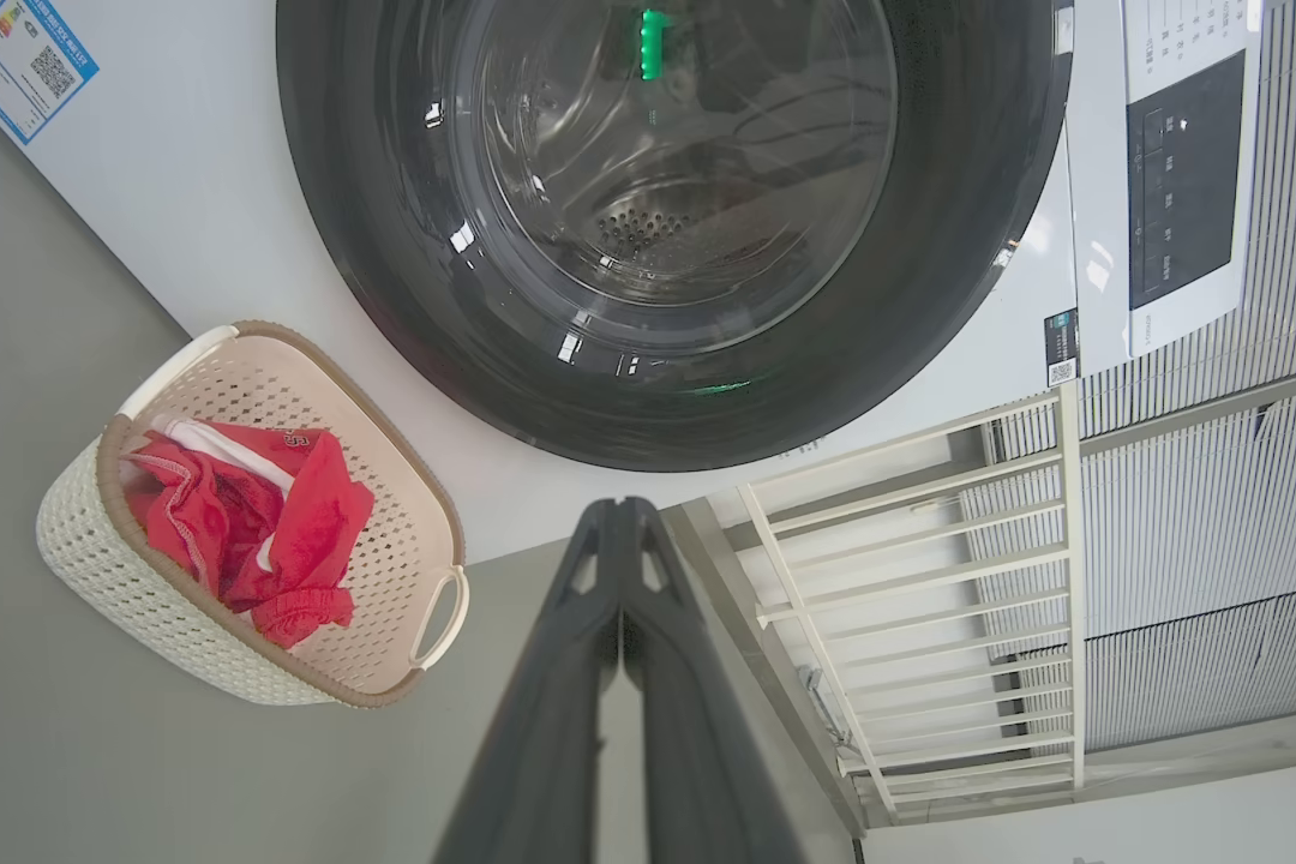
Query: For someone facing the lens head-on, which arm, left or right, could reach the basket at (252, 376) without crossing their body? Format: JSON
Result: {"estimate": "right"}
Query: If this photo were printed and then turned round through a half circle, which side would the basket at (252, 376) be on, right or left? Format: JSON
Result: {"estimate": "right"}
